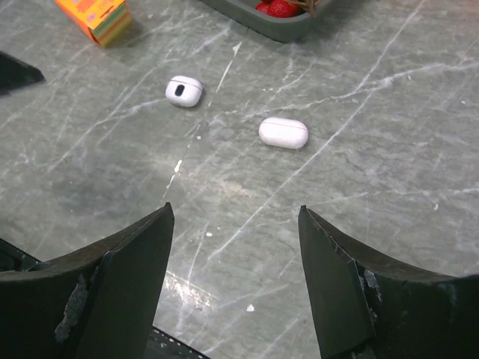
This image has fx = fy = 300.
lateral correction for the white charging case at (183, 91): left
the orange carton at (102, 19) depth (from camera): 43.3cm
L/R offset from the gripper to the orange carton: left by 21.0cm
the white charging case at (183, 91) distance along gripper axis: 29.4cm
